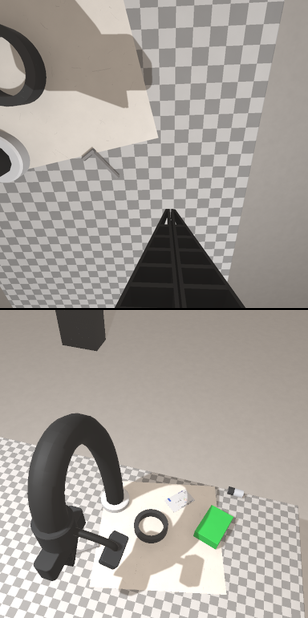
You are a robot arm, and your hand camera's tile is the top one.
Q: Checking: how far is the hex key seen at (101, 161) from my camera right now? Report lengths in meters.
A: I'd estimate 0.287 m.
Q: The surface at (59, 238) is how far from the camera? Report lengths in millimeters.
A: Maybe 368 mm.
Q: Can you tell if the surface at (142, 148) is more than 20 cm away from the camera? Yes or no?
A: Yes.
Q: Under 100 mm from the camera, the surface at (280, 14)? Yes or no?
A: No.
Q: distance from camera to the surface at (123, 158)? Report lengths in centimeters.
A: Maybe 29.3 cm.
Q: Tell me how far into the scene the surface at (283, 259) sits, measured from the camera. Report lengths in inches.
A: Looks like 66.7 in.
